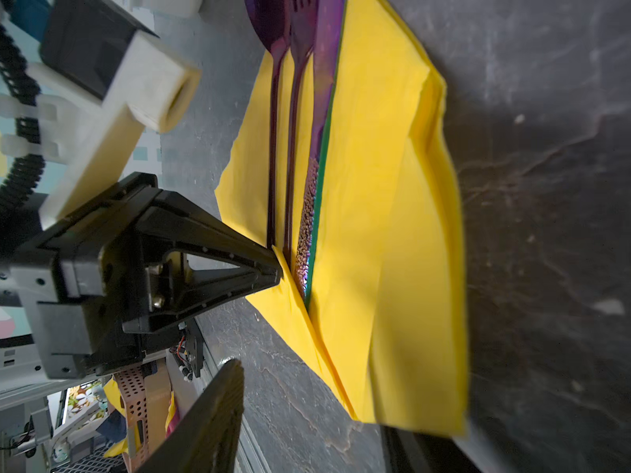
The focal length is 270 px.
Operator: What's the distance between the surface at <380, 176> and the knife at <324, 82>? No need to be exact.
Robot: 54 millimeters
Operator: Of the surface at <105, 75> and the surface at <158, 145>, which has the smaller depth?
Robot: the surface at <105, 75>
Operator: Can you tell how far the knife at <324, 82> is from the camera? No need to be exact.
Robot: 124 millimeters
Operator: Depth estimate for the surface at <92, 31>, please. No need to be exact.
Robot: 93 millimeters
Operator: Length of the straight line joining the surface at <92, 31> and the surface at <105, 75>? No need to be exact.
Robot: 14 millimeters
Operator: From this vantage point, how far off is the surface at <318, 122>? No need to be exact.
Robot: 131 millimeters
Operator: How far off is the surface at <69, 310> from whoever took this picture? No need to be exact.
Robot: 102 millimeters
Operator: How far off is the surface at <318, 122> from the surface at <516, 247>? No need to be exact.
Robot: 96 millimeters
